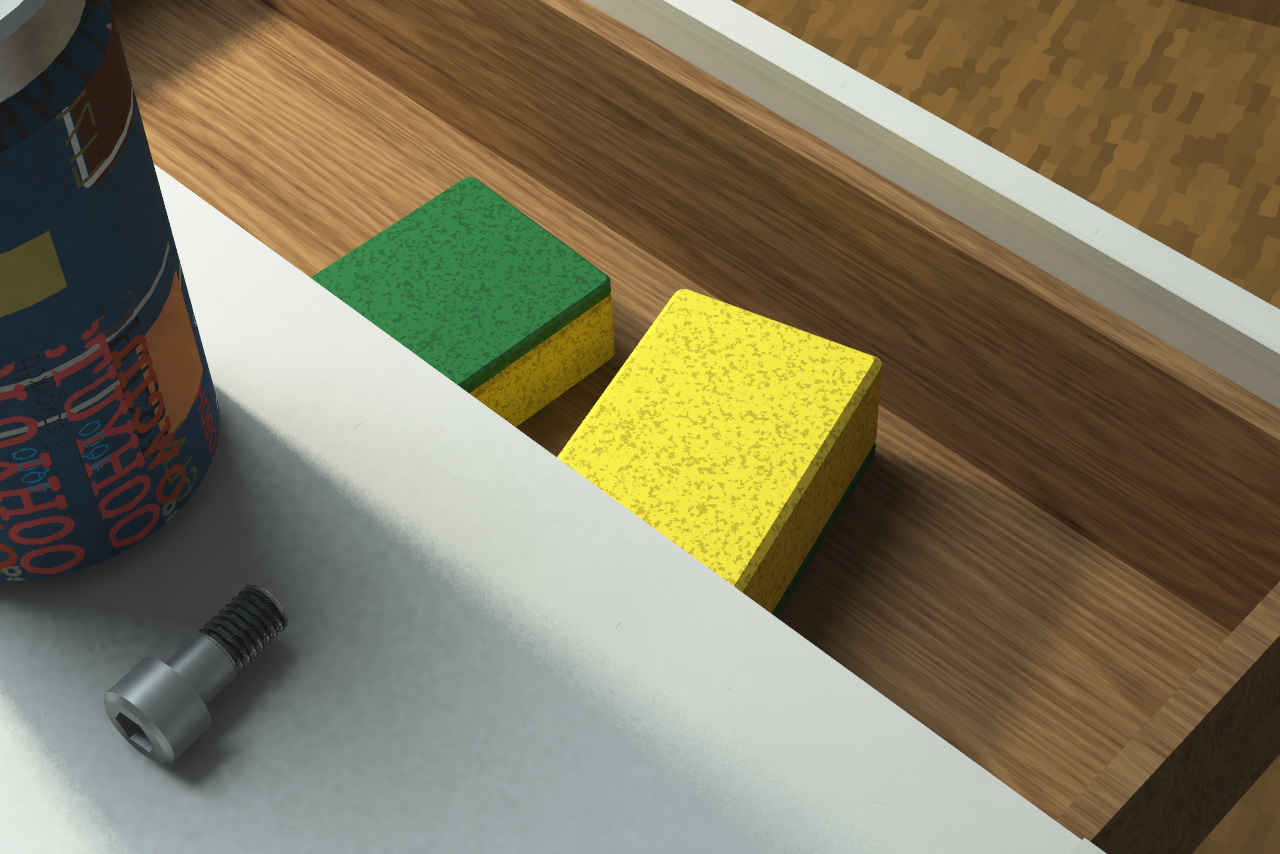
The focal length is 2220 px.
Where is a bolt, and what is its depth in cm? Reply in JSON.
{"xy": [192, 677], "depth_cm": 43.1}
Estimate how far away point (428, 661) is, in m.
0.449
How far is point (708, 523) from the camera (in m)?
0.548
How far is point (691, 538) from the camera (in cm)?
54.5
